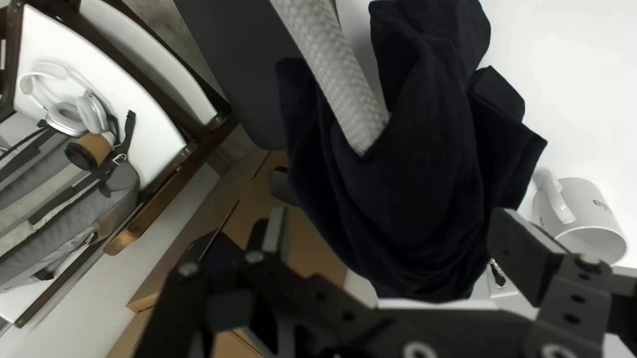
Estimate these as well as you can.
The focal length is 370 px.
Query: If you measured from the camera, would point (116,230) or point (185,328) be closer?
Result: point (185,328)
Query: Any idea how far point (456,133) is from point (116,230), in cm?
Result: 100.2 cm
Query: In the actual world, point (155,234) is how far from point (185,328), in cm?
Result: 133.7 cm
Query: How far away from the viewer does point (155,234) sit, in cm?
Result: 129.2 cm
Query: How far do you reckon point (165,223) is from point (610,59), in cm?
Result: 132.2 cm
Query: Where along the depth axis is point (275,231), counting from the camera, in cm?
Result: 13.3 cm
